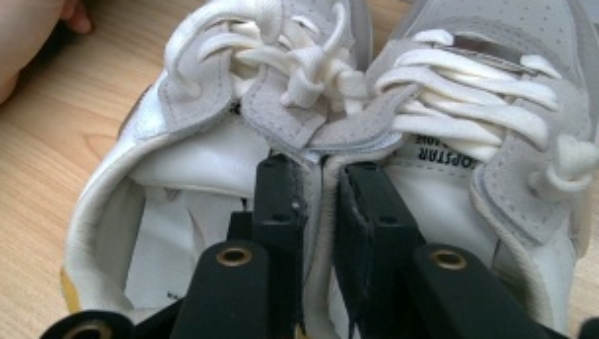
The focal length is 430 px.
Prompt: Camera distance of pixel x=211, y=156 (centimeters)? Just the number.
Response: 10.6

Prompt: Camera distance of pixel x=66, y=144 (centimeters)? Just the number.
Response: 18.7

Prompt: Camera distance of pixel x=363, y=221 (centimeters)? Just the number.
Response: 8.3

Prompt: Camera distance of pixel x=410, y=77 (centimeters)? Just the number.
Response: 10.6

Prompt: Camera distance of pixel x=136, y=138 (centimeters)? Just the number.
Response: 10.1

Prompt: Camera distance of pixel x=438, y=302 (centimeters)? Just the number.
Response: 6.3

